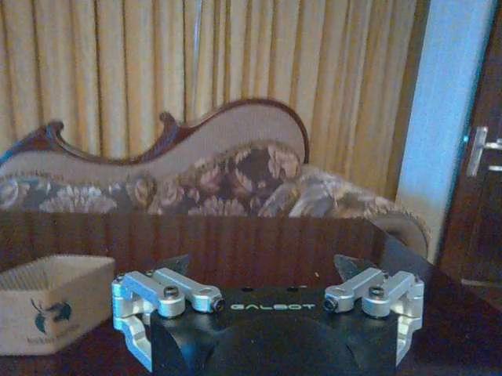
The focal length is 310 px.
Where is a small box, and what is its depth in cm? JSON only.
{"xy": [55, 297], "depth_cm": 22.6}
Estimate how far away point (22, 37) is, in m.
1.89
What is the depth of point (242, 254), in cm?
42.9
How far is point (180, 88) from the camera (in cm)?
207.2
